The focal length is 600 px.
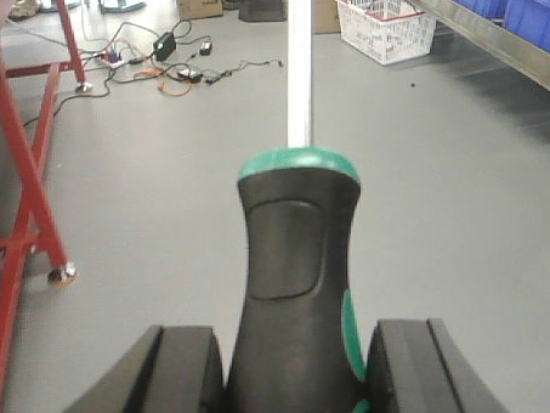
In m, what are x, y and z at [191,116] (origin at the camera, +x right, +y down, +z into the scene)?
(-0.361, -0.391, 2.601)

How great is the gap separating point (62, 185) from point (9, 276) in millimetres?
699

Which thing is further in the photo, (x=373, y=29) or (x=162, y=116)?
(x=373, y=29)

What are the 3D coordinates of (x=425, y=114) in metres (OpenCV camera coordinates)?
(0.625, -0.381, 2.469)

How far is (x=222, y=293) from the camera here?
1.686 m

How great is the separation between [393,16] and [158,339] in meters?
3.193

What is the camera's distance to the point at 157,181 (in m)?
2.187

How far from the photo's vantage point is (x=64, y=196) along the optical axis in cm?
215.3

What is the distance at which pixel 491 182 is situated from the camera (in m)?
2.032

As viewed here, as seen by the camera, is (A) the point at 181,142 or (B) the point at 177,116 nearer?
(A) the point at 181,142

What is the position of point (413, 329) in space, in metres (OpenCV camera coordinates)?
(0.024, 0.022, 0.105)

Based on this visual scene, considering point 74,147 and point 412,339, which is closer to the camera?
point 412,339

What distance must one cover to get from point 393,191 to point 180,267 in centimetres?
76.6

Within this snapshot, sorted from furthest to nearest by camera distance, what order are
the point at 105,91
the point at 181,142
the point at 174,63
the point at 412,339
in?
the point at 174,63 > the point at 105,91 > the point at 181,142 > the point at 412,339

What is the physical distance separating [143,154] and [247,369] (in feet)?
7.620

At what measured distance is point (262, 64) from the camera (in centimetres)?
301.3

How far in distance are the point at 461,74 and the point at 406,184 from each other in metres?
0.969

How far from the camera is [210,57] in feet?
10.286

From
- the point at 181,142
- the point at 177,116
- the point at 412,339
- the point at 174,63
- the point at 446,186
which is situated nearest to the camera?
the point at 412,339

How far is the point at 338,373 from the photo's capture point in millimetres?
102

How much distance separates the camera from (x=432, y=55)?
2.979 metres

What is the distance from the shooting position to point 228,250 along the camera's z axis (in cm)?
183.3
